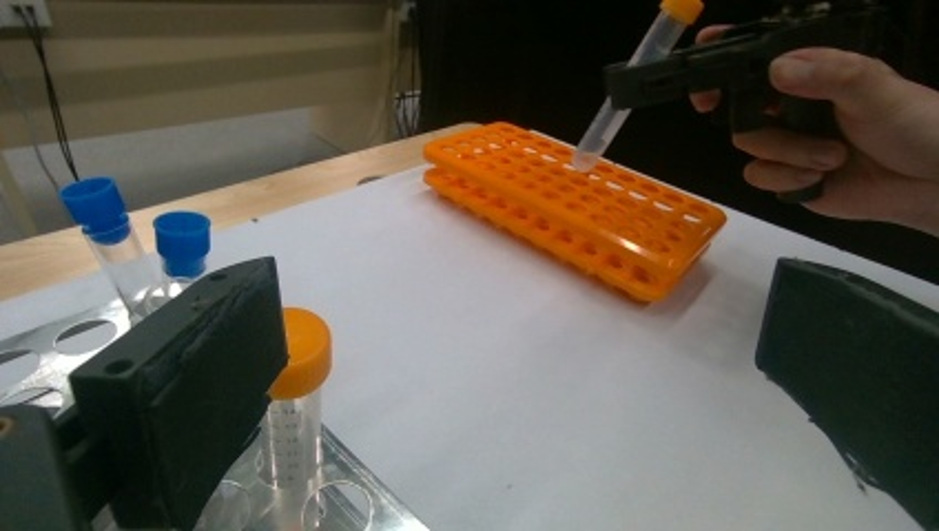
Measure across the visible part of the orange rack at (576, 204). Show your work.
Physical span ≈ 24.3 cm
Edge pixels: (425, 146), (694, 261)
Apparent span = √((694 - 425)² + (261 - 146)²) = 293 px
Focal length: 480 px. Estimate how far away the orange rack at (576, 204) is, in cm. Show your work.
Depth = focal length × physical span / apparent span = 480 × 24.3 / 293 = 39.8 cm
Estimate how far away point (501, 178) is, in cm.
39.7
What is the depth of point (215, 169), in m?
1.85
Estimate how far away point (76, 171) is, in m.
1.26
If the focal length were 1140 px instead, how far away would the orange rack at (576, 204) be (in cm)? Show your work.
Depth = focal length × physical span / apparent span = 1140 × 24.3 / 293 = 94.5 cm
